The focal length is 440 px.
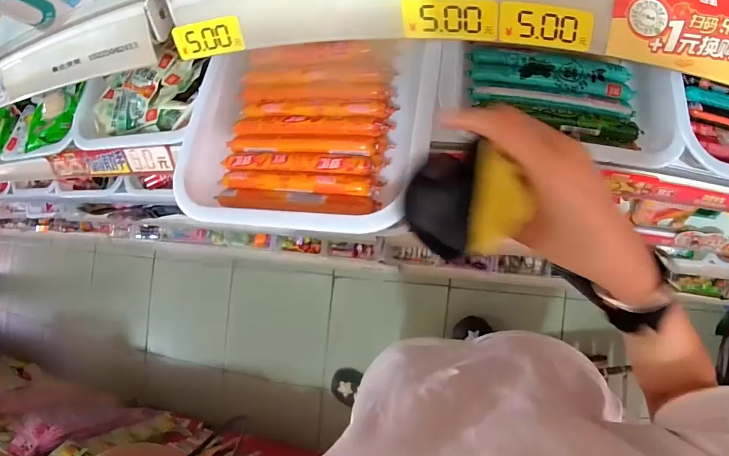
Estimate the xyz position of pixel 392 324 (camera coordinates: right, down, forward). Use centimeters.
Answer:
(9.5, 32.8, 146.1)

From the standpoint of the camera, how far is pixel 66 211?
1109 millimetres

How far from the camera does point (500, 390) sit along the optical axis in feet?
1.204

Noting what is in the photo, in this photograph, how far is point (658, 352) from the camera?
274 mm

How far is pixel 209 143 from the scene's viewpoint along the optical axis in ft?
1.447

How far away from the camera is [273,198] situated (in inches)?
16.46

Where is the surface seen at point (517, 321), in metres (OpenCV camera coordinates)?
(0.509, 0.304, 1.366)

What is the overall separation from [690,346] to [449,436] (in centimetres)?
21.2

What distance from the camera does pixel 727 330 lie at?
1.154m

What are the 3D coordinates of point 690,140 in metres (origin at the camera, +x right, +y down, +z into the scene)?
(0.309, -0.096, 0.328)

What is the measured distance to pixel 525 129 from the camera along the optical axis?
0.737 ft

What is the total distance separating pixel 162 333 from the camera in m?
1.605

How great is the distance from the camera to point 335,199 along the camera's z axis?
40.4 centimetres
